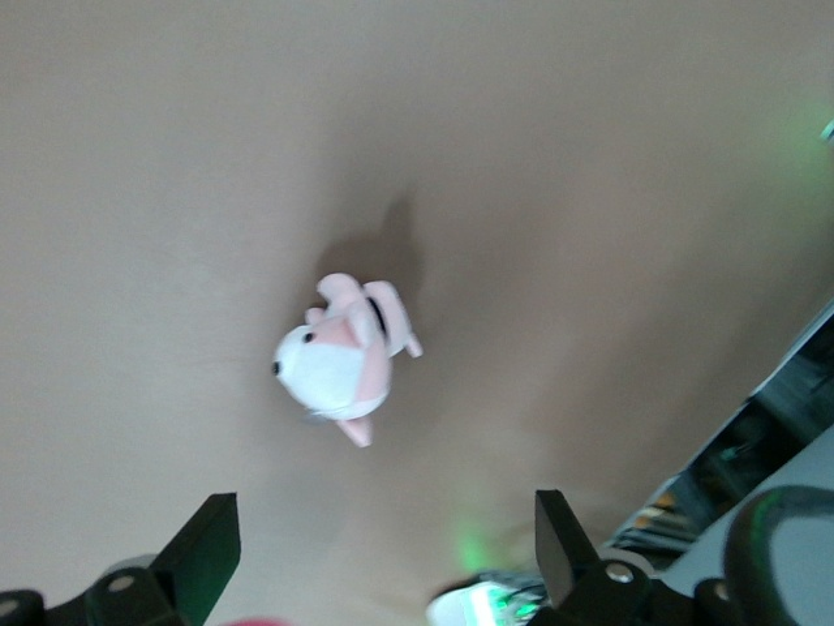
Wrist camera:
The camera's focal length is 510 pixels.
### The pink toy @ x=331, y=365: nearer than 75 centimetres to the end effector's fingertips?
(a) No
(b) Yes
b

